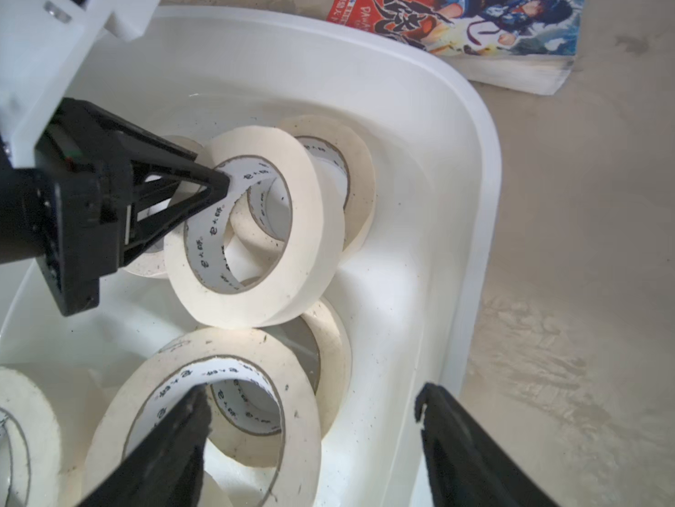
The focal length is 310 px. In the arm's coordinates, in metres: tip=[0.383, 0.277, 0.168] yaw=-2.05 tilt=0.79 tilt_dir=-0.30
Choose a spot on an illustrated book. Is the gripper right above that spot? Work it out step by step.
Illustrated book: at (465, 8)
Going straight down, the gripper lands at: (349, 369)
Offset right in the image ≈ 0.108 m
Offset up in the image ≈ 0.271 m
Image right, in the arm's axes = (cos(yaw), sin(yaw)) = (cos(-2.05), sin(-2.05)) = (-0.461, -0.887)
Image up, in the arm's axes = (-sin(yaw), cos(yaw)) = (0.887, -0.461)
Move = offset right * image right + offset up * image up = 0.108 * (-0.461, -0.887) + 0.271 * (0.887, -0.461) = (0.191, -0.221) m
Goal = tip + move = (0.383, 0.277) + (0.191, -0.221) = (0.574, 0.056) m
Distance to move = sqrt(0.191^2 + (-0.221)^2) = 0.292 m
Lined up (within 0.02 m)? 0.292 >= 0.02, so no
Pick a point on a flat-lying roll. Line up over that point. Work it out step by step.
Flat-lying roll: at (214, 346)
Going straight down, the gripper lands at: (349, 369)
Offset right in the image ≈ -0.074 m
Offset up in the image ≈ 0.015 m
Image right, in the arm's axes = (cos(yaw), sin(yaw)) = (cos(-2.05), sin(-2.05)) = (-0.461, -0.887)
Image up, in the arm's axes = (-sin(yaw), cos(yaw)) = (0.887, -0.461)
Move = offset right * image right + offset up * image up = -0.074 * (-0.461, -0.887) + 0.015 * (0.887, -0.461) = (0.047, 0.059) m
Goal = tip + move = (0.383, 0.277) + (0.047, 0.059) = (0.430, 0.336) m
Distance to move = sqrt(0.047^2 + 0.059^2) = 0.075 m
Lined up before moving (within 0.02 m)? 0.075 >= 0.02, so no
